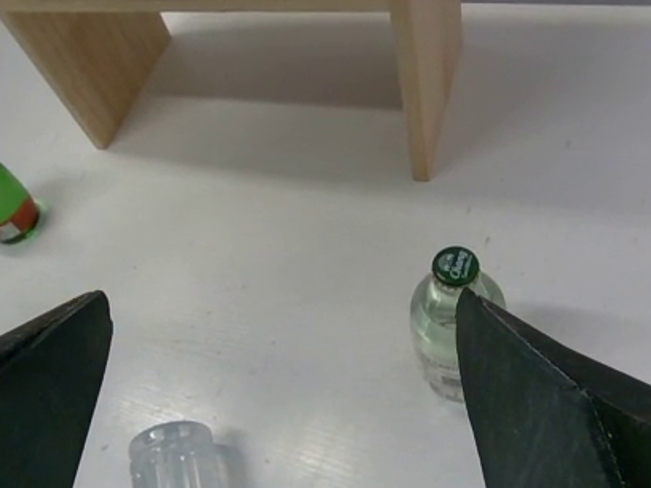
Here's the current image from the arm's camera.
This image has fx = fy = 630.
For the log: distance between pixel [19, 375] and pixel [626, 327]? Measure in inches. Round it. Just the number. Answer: 19
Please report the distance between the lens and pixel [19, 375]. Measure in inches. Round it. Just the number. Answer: 4
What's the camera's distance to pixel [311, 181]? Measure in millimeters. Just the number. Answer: 645
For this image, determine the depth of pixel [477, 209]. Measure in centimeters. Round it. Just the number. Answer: 59
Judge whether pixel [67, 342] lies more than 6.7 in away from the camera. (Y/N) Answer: N.
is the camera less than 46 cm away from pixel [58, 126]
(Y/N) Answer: N.
